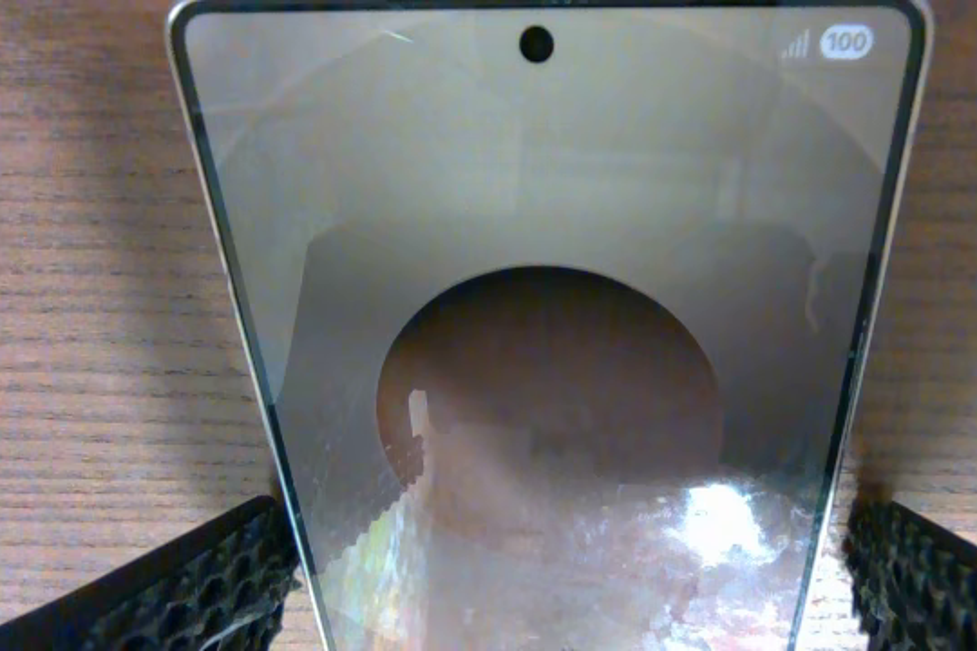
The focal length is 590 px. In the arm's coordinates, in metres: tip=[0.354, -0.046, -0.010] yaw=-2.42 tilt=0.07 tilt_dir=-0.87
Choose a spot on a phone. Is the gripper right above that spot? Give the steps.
Phone: pixel (556, 196)
Where the gripper would land: (571, 533)
Gap right in the picture ≈ -0.002 m
Gap up in the picture ≈ 0.057 m
Picture right, in the arm's axes = (cos(yaw), sin(yaw)) = (cos(-2.42), sin(-2.42)) = (-0.751, -0.661)
Picture up, in the arm's axes = (-sin(yaw), cos(yaw)) = (0.661, -0.751)
Move = gap right · picture right + gap up · picture up = -0.002 · (-0.751, -0.661) + 0.057 · (0.661, -0.751) = (0.039, -0.041) m
New position = tip + move = (0.354, -0.046) + (0.039, -0.041) = (0.393, -0.087) m
Distance to move = √(0.039² + (-0.041)²) = 0.057 m
Lined up (within 0.02 m)? 0.057 ≥ 0.02, so no
